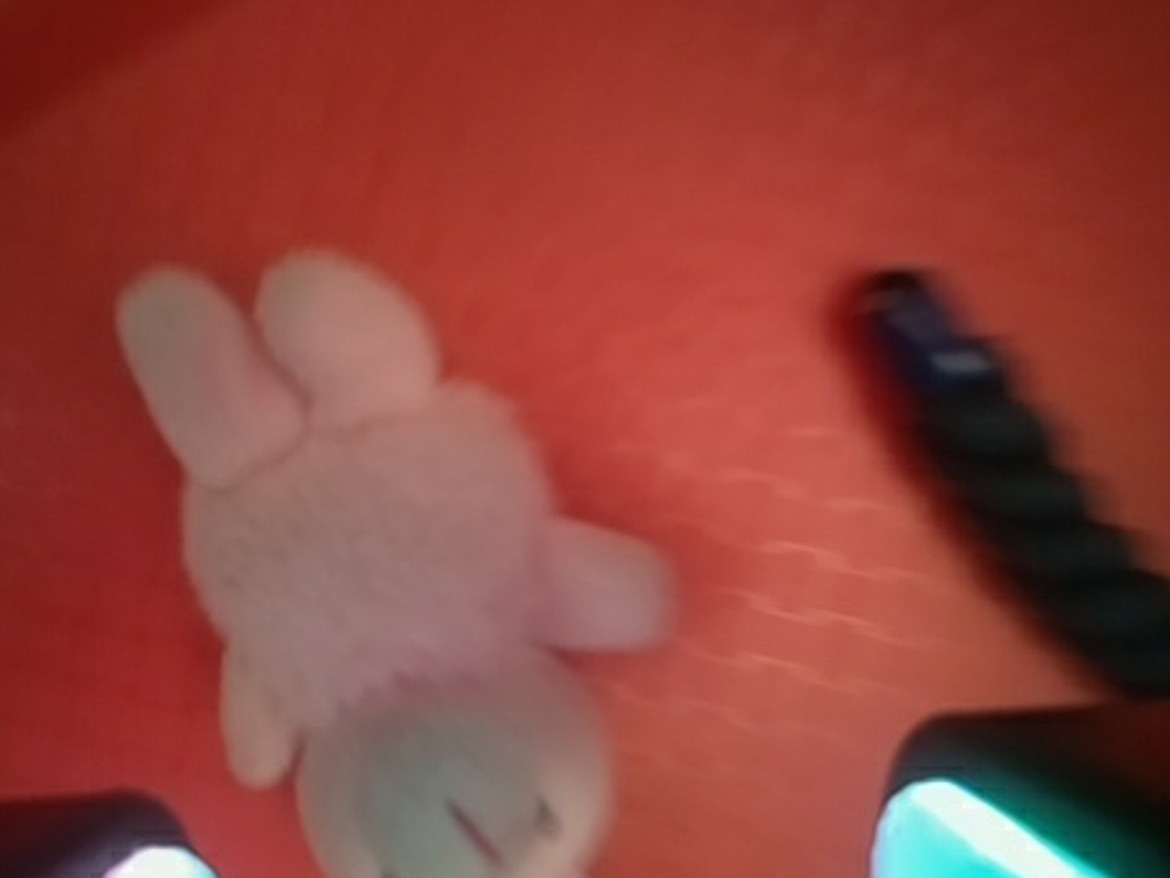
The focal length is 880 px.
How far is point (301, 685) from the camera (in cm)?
8.5
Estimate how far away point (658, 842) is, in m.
0.115
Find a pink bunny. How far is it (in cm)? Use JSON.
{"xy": [392, 576], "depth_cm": 8.4}
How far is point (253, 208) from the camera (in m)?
0.108
